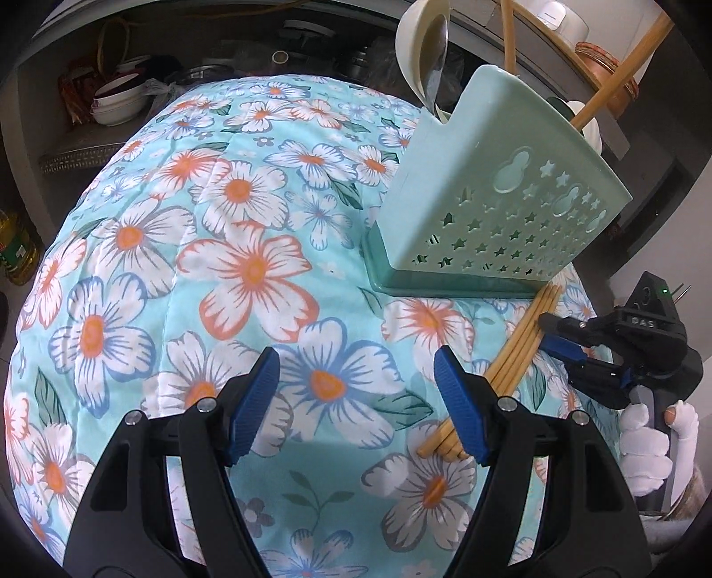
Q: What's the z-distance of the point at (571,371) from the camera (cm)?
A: 17.9
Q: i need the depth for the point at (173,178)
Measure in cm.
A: 14.4
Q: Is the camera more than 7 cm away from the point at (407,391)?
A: Yep.
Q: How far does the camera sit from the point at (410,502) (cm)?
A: 9.7
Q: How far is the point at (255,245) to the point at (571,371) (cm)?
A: 27.0
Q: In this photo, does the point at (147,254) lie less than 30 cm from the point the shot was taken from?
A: Yep.
